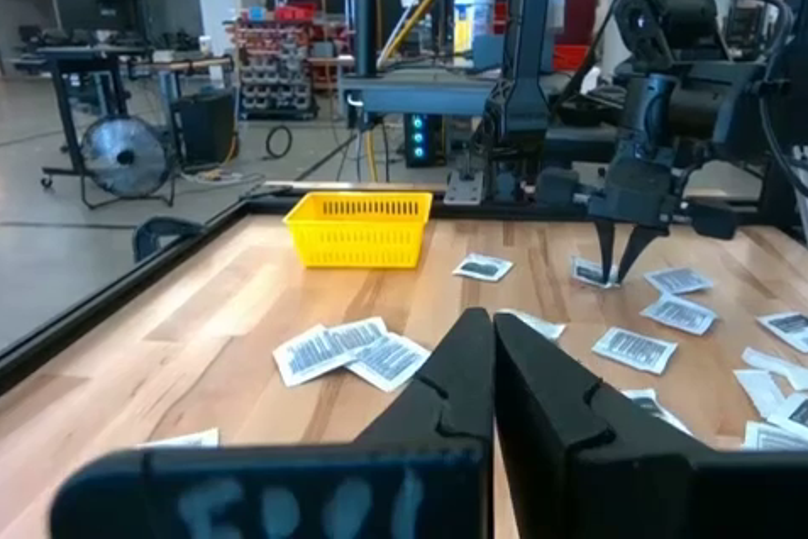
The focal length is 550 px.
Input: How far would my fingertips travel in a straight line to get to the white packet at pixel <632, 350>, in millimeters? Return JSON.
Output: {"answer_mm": 361}
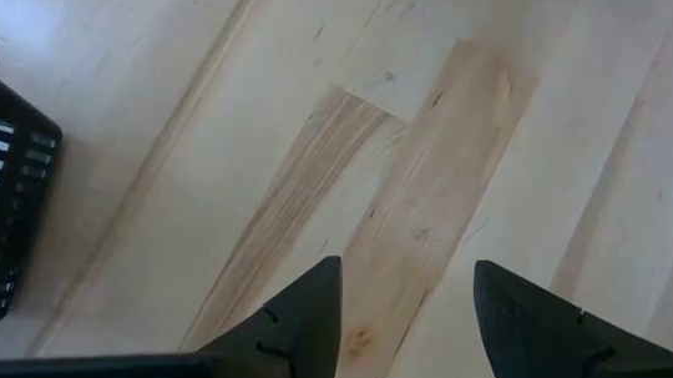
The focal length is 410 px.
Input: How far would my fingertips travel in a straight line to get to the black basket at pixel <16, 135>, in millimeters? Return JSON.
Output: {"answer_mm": 160}
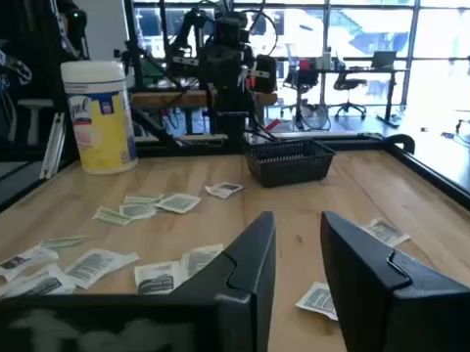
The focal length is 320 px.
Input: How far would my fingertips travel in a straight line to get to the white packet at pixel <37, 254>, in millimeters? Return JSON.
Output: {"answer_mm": 415}
